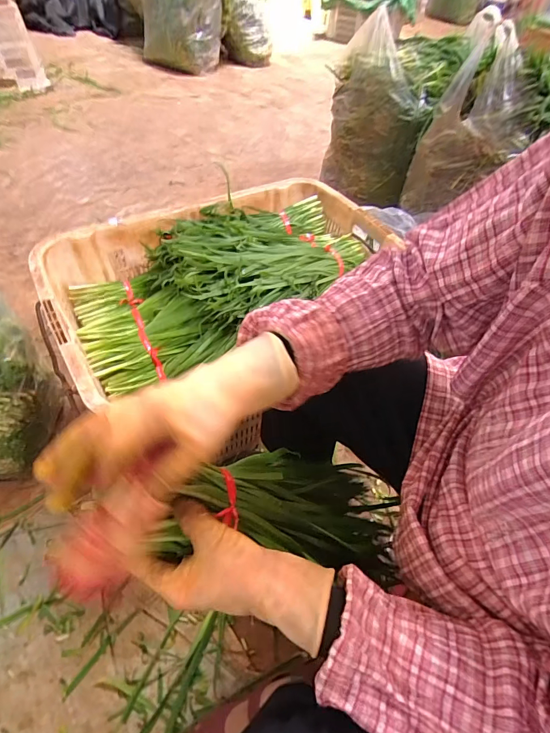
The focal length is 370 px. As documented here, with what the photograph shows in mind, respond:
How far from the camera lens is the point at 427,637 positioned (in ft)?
0.880

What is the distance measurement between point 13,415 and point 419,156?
3.862ft

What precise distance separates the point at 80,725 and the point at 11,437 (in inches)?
19.15

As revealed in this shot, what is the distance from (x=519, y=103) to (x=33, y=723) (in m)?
1.499

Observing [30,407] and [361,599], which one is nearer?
[361,599]

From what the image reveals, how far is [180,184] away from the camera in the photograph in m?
1.551

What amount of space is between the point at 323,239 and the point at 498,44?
58.4cm

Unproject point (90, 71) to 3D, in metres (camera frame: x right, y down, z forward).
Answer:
(-1.030, -1.635, 2.112)

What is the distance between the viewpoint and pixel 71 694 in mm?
561

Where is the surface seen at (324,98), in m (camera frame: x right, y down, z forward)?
(0.282, -1.543, 2.211)

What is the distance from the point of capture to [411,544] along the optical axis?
346 millimetres

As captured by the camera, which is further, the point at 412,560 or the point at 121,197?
the point at 121,197

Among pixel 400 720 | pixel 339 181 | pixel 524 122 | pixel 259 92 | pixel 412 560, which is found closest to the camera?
pixel 400 720

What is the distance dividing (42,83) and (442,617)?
2.842m

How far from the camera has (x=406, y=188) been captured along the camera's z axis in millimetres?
1116

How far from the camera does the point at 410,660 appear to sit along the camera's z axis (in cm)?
25.4

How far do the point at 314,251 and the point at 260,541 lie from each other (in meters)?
0.608

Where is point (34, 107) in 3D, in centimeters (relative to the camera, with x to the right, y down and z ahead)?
(-124.4, -132.9, 194.7)

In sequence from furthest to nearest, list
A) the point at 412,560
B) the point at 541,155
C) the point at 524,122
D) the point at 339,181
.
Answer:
the point at 339,181, the point at 524,122, the point at 412,560, the point at 541,155

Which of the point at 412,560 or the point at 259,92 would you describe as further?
the point at 259,92

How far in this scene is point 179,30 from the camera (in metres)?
2.158

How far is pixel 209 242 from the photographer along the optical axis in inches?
30.00

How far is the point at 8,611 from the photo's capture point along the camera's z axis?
61.4 centimetres
